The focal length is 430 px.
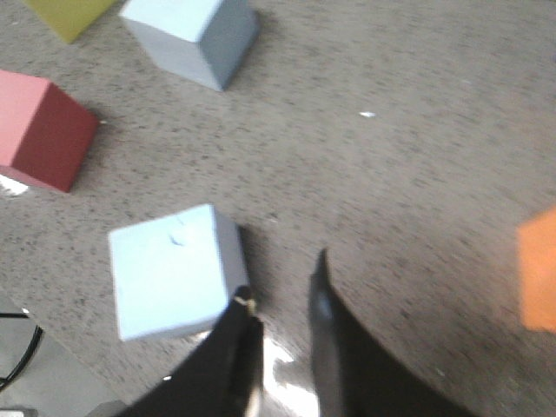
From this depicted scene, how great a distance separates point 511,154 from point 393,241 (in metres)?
0.093

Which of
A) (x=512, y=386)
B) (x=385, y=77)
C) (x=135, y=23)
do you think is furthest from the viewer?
(x=385, y=77)

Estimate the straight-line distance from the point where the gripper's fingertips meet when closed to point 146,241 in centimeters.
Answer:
13.7

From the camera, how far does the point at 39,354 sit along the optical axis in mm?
1224

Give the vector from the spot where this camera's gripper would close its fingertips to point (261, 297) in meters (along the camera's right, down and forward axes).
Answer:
(-0.012, 0.031, 0.156)

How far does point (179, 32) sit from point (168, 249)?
0.136m

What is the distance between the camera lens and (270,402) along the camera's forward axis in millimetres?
254

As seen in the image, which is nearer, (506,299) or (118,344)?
(506,299)

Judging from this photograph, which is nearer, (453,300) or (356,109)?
(453,300)

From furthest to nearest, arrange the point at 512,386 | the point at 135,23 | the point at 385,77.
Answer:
the point at 385,77 → the point at 135,23 → the point at 512,386

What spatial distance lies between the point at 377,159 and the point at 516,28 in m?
0.133

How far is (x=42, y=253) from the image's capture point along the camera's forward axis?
0.306m

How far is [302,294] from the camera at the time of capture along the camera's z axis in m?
0.269

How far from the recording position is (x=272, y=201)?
28.9 centimetres

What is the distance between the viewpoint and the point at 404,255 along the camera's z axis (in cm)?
26.5

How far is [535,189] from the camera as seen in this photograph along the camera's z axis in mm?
264

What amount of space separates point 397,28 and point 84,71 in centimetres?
24.4

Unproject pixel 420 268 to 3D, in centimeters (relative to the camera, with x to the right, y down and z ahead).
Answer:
(8.8, 4.2, 26.2)

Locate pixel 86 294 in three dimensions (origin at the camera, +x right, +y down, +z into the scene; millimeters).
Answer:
(-128, 65, 292)

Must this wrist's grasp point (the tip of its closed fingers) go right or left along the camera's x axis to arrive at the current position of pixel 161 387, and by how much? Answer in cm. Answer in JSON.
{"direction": "left", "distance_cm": 2.2}

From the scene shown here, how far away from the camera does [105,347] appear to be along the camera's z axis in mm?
280

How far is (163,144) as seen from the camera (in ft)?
1.033

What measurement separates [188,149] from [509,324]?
232 mm

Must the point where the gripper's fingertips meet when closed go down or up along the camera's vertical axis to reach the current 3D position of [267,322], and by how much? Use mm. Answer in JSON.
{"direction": "down", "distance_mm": 46}

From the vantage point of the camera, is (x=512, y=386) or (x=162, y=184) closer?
(x=512, y=386)

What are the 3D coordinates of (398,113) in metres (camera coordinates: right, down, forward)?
(0.084, -0.058, 0.292)

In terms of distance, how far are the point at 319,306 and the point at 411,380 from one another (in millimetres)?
31
